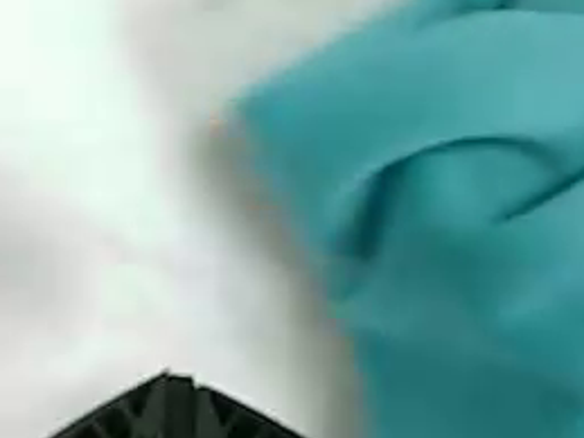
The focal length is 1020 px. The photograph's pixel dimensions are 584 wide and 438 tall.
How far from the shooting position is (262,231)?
0.487 ft

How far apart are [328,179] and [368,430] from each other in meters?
0.047

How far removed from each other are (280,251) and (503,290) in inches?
1.28

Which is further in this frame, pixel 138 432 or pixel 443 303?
pixel 443 303

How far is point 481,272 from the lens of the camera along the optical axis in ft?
0.454

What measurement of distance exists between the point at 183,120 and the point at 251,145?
0.033ft

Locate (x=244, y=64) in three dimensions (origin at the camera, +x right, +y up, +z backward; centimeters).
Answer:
(-0.6, 2.1, -13.9)

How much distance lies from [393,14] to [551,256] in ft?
0.125

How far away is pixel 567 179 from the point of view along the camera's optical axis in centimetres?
14.0

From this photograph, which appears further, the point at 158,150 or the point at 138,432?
the point at 158,150

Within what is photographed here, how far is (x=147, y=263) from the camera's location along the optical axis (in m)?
0.150

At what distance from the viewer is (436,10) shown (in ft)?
0.443

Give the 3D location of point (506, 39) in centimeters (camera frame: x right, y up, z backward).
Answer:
(2.7, 2.2, -13.1)

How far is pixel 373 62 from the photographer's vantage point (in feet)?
0.435

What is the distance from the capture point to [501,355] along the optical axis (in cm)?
14.4

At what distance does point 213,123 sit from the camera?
0.465ft

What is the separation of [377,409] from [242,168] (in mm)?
43

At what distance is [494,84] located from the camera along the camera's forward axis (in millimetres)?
131

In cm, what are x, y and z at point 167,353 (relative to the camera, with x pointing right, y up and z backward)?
(-1.9, -2.1, -15.6)
